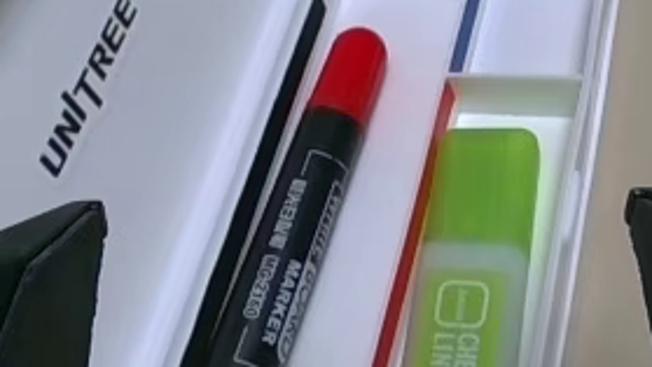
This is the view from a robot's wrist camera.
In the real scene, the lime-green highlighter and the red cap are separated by nine centimetres, point to point.
